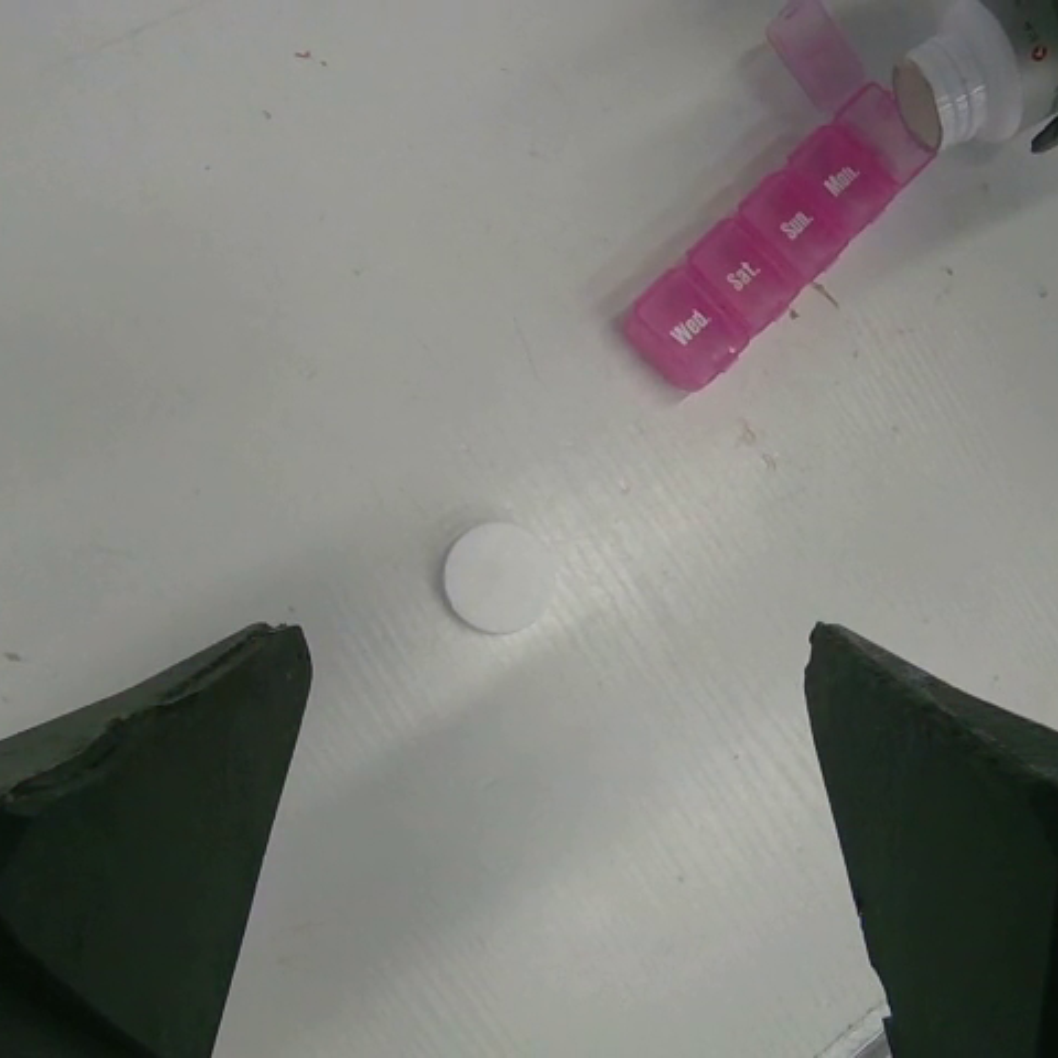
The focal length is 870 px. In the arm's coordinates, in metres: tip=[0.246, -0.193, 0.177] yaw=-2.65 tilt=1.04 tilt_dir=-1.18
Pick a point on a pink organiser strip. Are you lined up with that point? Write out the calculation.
Pink organiser strip: at (741, 276)
Spot straight below the gripper: (476, 656)
Error right in the image ≈ 0.090 m
Error up in the image ≈ 0.137 m
Image right, in the arm's axes = (cos(yaw), sin(yaw)) = (cos(-2.65), sin(-2.65)) = (-0.882, -0.472)
Image up, in the arm's axes = (-sin(yaw), cos(yaw)) = (0.472, -0.882)
Move = error right × image right + error up × image up = 0.090 × (-0.882, -0.472) + 0.137 × (0.472, -0.882) = (-0.015, -0.163) m
Goal = tip + move = (0.246, -0.193) + (-0.015, -0.163) = (0.231, -0.356) m
Length of the move = √((-0.015)² + (-0.163)²) = 0.164 m
Lined up (within 0.02 m)? 0.164 ≥ 0.02, so no
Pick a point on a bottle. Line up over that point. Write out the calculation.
Bottle: at (1012, 65)
Spot straight below the gripper: (476, 656)
Error right in the image ≈ 0.167 m
Error up in the image ≈ 0.195 m
Image right, in the arm's axes = (cos(yaw), sin(yaw)) = (cos(-2.65), sin(-2.65)) = (-0.882, -0.472)
Image up, in the arm's axes = (-sin(yaw), cos(yaw)) = (0.472, -0.882)
Move = error right × image right + error up × image up = 0.167 × (-0.882, -0.472) + 0.195 × (0.472, -0.882) = (-0.055, -0.251) m
Goal = tip + move = (0.246, -0.193) + (-0.055, -0.251) = (0.191, -0.444) m
Length of the move = √((-0.055)² + (-0.251)²) = 0.257 m
Lined up to begin with (within 0.02 m)? 0.257 ≥ 0.02, so no
